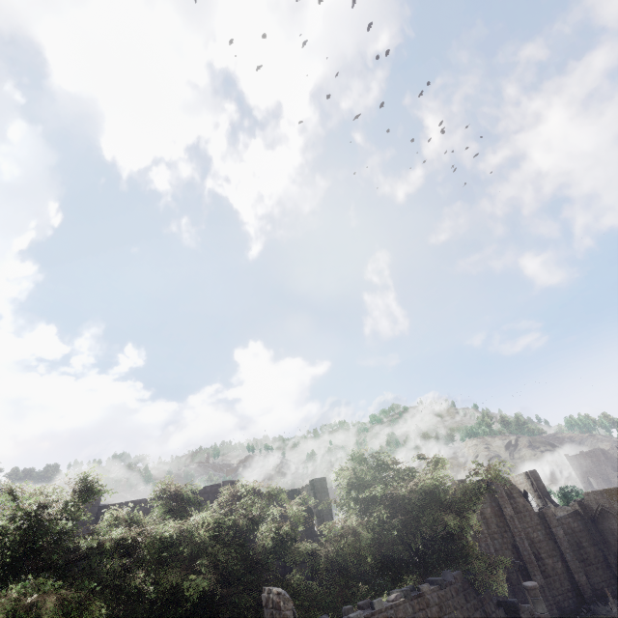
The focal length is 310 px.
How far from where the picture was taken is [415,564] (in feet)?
57.9

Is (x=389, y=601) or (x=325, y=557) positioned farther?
(x=325, y=557)

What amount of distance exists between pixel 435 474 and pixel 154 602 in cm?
1438

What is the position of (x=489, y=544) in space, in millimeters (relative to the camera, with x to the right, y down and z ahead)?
(19306, 25206, 33125)

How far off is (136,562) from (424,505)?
14456 millimetres

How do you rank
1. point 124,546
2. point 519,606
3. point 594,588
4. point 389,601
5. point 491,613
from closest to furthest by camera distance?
point 124,546 → point 389,601 → point 491,613 → point 519,606 → point 594,588

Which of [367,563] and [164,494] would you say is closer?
[164,494]

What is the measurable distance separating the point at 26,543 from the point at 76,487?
1863 mm

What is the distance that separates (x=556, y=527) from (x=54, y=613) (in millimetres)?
47143

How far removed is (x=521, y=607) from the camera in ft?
53.1

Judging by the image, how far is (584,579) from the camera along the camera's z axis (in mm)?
32469

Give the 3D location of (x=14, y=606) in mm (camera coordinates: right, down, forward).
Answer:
(-6657, 6722, 6973)

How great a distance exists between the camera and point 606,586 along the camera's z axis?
3266 centimetres

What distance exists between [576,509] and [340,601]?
38889mm

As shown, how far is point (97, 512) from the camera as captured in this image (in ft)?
65.8

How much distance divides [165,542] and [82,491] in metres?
3.75

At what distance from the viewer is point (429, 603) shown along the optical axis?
13484 millimetres

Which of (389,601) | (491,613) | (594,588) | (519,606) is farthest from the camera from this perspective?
(594,588)

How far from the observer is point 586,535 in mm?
35281

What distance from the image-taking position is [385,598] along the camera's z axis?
1452 centimetres

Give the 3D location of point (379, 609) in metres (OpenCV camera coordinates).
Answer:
(2.76, 11.69, 12.01)

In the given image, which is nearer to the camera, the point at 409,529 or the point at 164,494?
the point at 164,494

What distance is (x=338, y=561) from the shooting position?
1841 centimetres
